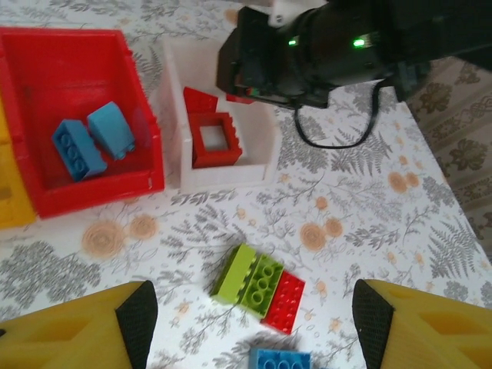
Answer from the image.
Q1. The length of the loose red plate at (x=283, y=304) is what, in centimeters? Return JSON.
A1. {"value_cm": 6.3}

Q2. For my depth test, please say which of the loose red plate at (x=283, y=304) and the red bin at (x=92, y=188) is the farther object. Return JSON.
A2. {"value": "loose red plate"}

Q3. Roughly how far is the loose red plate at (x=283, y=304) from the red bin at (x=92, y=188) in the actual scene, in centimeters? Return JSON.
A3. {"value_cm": 23.6}

